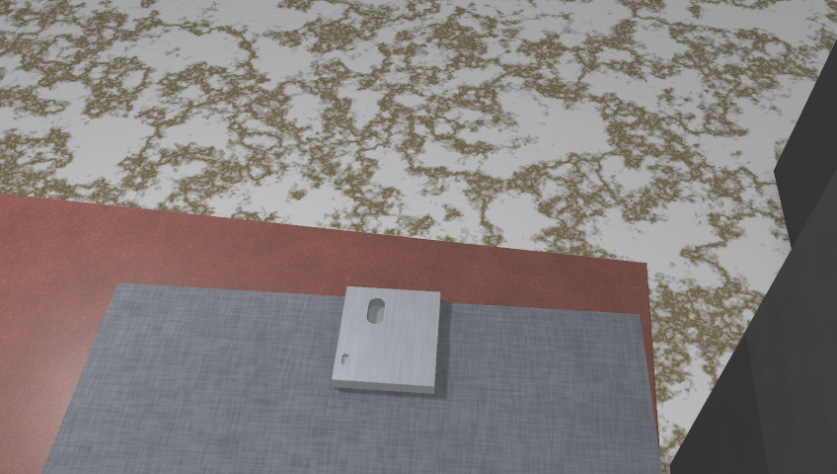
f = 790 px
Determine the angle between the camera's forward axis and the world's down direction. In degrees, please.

41

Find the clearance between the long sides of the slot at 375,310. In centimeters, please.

2.1

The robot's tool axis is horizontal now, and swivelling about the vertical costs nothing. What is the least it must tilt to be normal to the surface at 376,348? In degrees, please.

90

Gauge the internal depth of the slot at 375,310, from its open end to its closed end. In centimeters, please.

1.5

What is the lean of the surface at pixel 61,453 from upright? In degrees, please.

90

